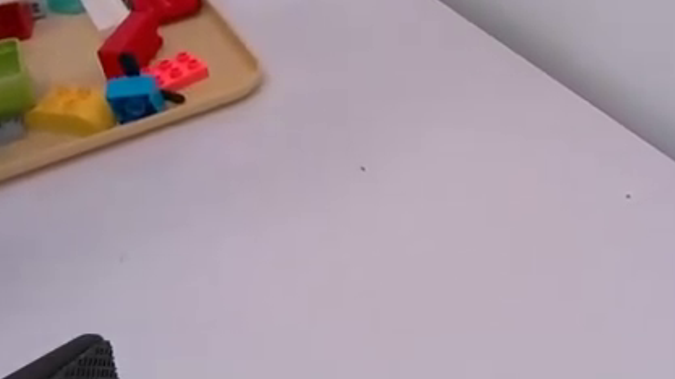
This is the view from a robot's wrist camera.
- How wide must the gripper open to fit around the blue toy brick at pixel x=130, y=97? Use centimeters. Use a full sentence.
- The true width of the blue toy brick at pixel x=130, y=97 is 3.6 cm.
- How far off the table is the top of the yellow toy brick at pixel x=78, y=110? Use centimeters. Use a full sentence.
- The top of the yellow toy brick at pixel x=78, y=110 is 2.4 cm above the table.
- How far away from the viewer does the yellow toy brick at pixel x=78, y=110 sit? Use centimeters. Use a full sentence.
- The yellow toy brick at pixel x=78, y=110 lies at roughly 45.1 cm from the camera.
